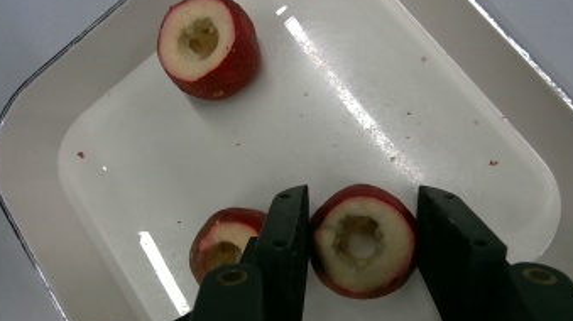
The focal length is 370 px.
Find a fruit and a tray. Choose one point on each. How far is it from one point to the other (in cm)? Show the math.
Fruit: pixel (207, 46), depth ≈ 11.3 cm
Tray: pixel (399, 100), depth ≈ 11.6 cm
Gap in the image plane ≈ 6.2 cm
Depth gap = 11.6 − 11.3 = 0.3 cm
Distance = √(gap in the image plane² + depth gap²) = √(6.2² + 0.3²) = 6.2 cm
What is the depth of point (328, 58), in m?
0.12
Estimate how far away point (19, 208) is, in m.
0.12
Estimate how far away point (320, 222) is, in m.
0.09
